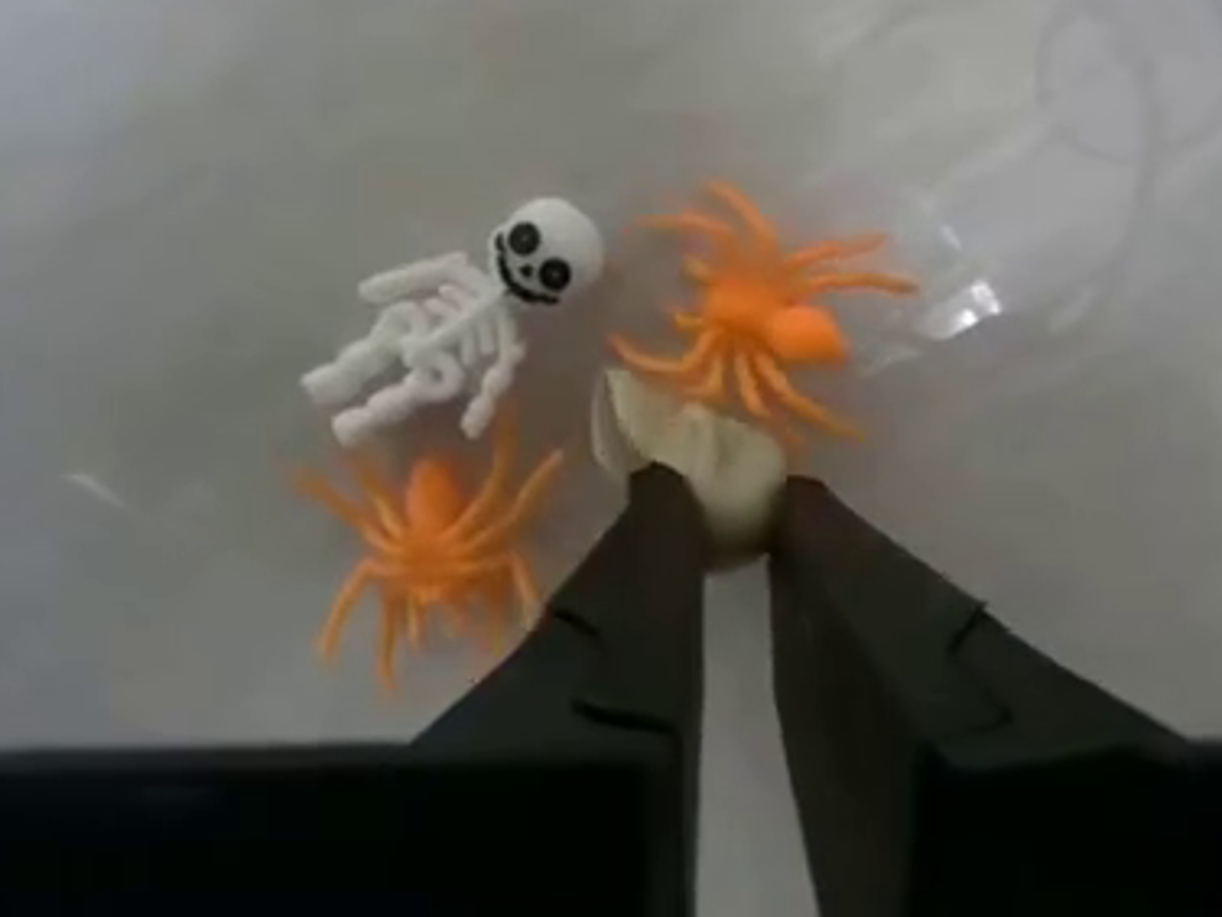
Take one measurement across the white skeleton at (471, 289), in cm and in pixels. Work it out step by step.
True size ≈ 3.1 cm
Edge pixels: (360, 441), (538, 200)
Size in pixels = √((538 - 360)² + (441 - 200)²) = 300 px
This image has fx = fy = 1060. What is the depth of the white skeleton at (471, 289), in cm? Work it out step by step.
Distance from the camera = focal length × true size / size in pixels = 1060 × 3.1 / 300 = 11.0 cm
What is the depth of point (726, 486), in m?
0.10
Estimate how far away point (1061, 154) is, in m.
0.12
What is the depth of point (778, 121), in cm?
11.7
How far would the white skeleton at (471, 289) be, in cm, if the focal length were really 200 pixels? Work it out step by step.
Distance from the camera = focal length × true size / size in pixels = 200 × 3.1 / 300 = 2.1 cm
